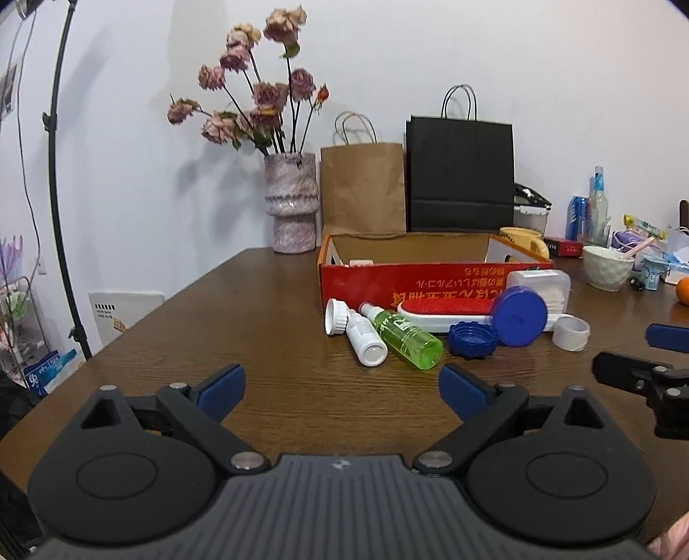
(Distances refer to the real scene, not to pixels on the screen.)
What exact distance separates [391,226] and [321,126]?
321 mm

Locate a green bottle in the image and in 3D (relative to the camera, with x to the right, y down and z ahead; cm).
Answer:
(407,340), at (6.1, 5.0, 29.6)

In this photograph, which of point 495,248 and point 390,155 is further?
point 390,155

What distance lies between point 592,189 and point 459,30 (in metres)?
0.603

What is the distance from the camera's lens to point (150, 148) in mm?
806

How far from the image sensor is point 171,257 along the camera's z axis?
91.9 centimetres

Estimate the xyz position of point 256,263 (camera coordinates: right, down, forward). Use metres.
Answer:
(-0.190, -0.053, 0.687)

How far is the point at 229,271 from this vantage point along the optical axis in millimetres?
631

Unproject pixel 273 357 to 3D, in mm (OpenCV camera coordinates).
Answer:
(-72, 72, 319)

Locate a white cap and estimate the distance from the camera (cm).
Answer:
(571, 332), 28.7 cm

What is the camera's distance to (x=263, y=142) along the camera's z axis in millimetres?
671

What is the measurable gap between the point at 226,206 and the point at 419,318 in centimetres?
70.9

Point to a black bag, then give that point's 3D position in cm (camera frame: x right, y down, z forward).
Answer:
(461, 168), at (26.7, -26.9, 65.9)

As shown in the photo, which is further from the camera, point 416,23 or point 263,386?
point 416,23

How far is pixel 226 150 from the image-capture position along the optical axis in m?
0.799

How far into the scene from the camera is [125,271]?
95.2cm

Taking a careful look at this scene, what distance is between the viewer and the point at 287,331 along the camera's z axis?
37.5 cm

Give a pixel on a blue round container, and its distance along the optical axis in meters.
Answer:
[519, 317], 0.302 meters

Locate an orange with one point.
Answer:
(683, 291)

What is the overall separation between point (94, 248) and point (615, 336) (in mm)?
1452

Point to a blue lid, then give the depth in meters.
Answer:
[472,343], 0.291 meters

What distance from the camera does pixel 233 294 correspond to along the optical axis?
504 millimetres

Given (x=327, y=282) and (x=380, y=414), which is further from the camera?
(x=327, y=282)
